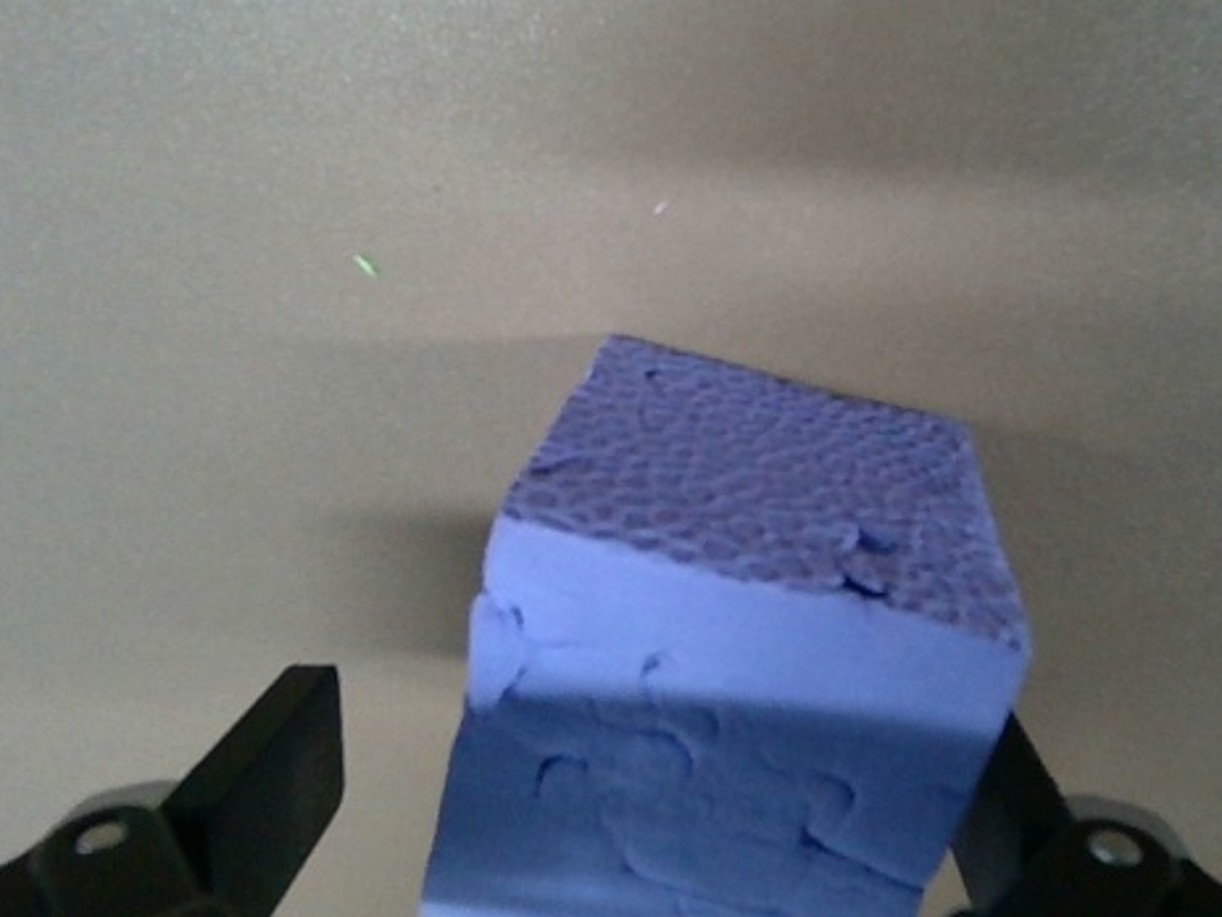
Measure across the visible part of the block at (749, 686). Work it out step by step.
Real span: about 5.9 cm
Edges: (472, 617), (988, 747)
Span in the image = sqrt((988 - 472)^2 + (747 - 617)^2) = 532 px
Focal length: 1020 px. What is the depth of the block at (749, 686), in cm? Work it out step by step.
Depth = focal length * real span / span in the image = 1020 * 5.9 / 532 = 11.3 cm
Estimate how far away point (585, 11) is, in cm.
14.9
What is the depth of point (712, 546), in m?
0.112
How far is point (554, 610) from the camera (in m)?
0.112
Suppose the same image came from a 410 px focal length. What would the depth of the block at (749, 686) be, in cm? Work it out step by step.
Depth = focal length * real span / span in the image = 410 * 5.9 / 532 = 4.5 cm
